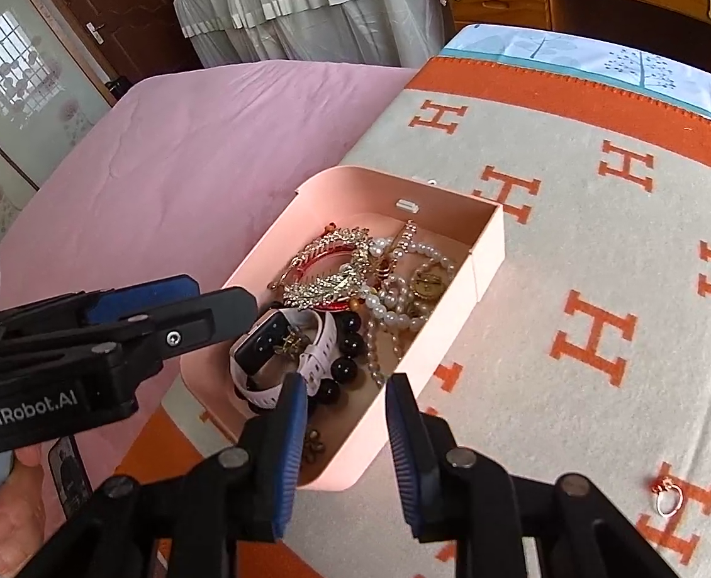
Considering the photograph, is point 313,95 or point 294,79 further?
point 294,79

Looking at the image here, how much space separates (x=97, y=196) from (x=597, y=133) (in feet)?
3.603

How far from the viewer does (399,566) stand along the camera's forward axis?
0.522ft

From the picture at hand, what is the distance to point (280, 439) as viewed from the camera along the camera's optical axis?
8.8 centimetres

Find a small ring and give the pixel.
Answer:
[668, 499]

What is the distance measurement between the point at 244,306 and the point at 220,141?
688mm

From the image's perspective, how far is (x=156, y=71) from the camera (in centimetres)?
238.5

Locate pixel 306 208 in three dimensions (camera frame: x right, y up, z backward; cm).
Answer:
(-3.4, 5.7, -26.5)

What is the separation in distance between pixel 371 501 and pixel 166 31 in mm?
3372

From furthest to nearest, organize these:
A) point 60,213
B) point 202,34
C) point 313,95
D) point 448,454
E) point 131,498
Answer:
point 202,34
point 60,213
point 313,95
point 448,454
point 131,498

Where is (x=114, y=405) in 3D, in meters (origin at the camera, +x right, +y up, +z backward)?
(-0.061, -0.030, -0.081)

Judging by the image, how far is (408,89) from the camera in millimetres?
364

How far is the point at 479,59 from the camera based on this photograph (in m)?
0.361

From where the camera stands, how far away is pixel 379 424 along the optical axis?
0.583 ft

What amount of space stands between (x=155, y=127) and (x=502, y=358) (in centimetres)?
111.3

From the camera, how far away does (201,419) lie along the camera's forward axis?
9.63 inches

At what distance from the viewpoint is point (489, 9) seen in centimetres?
88.5

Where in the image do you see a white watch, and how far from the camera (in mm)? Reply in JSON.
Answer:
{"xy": [281, 348], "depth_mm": 237}

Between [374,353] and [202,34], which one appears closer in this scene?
[374,353]
